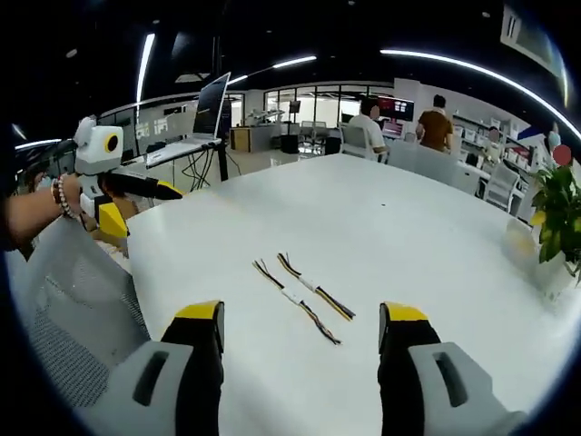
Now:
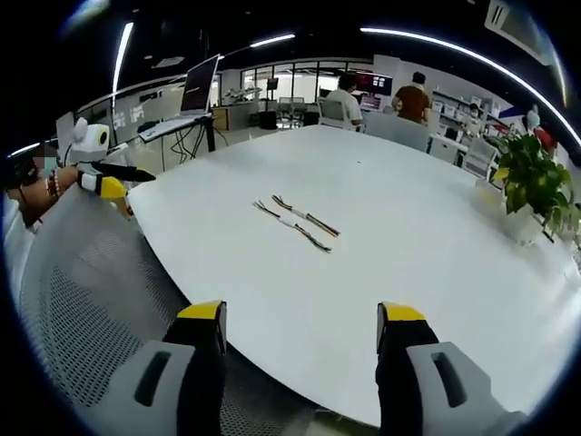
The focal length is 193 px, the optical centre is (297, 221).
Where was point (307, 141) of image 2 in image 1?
[326, 174]
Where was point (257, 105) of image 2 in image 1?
[279, 128]
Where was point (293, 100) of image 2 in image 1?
[315, 124]
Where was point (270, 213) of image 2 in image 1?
[273, 281]
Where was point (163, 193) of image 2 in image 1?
[160, 230]
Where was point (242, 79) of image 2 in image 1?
[265, 100]
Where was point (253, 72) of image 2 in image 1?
[276, 93]
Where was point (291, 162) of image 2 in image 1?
[307, 203]
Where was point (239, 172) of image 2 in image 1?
[245, 213]
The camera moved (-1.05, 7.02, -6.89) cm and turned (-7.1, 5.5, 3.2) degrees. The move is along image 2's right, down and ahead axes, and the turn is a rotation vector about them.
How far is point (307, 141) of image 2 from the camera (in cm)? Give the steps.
Match in image 1: (326, 174)
Lens distortion: small
With the camera's turn undone = (326, 174) rotated by (7.1, -5.5, -3.2) degrees = (305, 147)
Disparity in y = 147 - 141 = 6 px, too small to triangulate
Depth by eye ≈ 79.2 cm
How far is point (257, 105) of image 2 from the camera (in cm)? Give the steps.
Match in image 1: (279, 128)
Lens distortion: too large to triangulate
Depth by eye ≈ 466.9 cm
